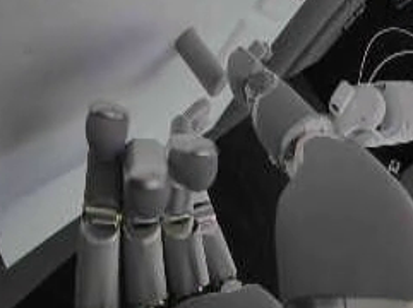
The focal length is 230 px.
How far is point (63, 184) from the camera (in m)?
0.138
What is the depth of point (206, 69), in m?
0.134
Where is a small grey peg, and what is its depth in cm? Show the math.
Pixel: (199, 59)
Edges: (182, 34), (221, 89)
Span in the image = sqrt((221 - 182)**2 + (89 - 34)**2) = 67 px
Actual span ~ 3.9 cm
Depth = focal length * actual span / span in the image = 230 * 3.9 / 67 = 13.4 cm
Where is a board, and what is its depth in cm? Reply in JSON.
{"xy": [62, 0], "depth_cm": 6.0}
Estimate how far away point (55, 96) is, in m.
0.083
